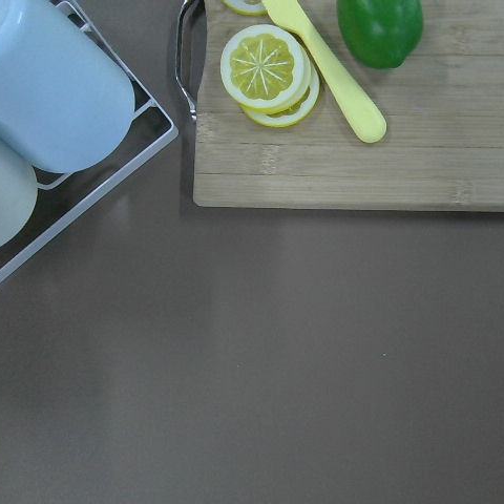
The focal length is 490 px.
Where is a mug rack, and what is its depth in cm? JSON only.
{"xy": [67, 194], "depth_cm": 35.5}
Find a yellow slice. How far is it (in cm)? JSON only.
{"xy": [265, 65], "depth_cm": 33.2}
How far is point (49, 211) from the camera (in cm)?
35.4
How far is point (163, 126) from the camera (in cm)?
36.0
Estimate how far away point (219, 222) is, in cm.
35.4
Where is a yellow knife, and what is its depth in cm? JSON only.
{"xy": [363, 114], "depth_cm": 33.3}
